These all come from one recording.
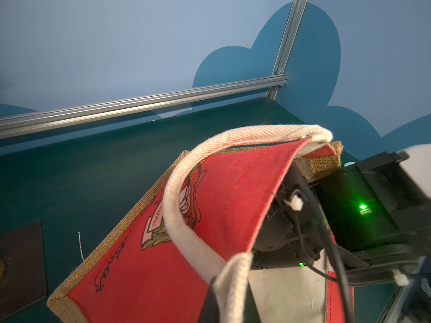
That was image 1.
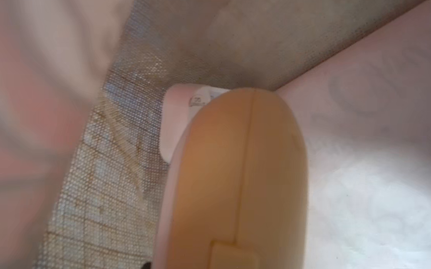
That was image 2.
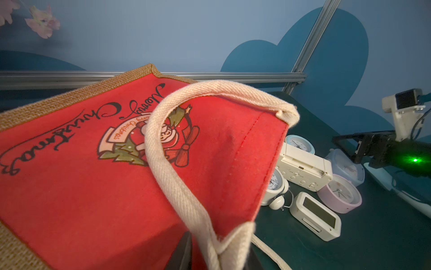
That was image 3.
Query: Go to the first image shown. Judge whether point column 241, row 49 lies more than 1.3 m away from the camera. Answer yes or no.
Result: No
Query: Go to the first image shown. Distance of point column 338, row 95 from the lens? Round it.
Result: 0.66 m
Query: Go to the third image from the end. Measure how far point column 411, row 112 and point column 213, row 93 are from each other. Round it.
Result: 0.62 m
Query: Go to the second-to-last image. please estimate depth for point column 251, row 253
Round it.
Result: 0.06 m
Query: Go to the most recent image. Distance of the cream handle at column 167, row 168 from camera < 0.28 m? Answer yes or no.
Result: Yes
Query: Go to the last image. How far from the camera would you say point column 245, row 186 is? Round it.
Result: 0.09 m
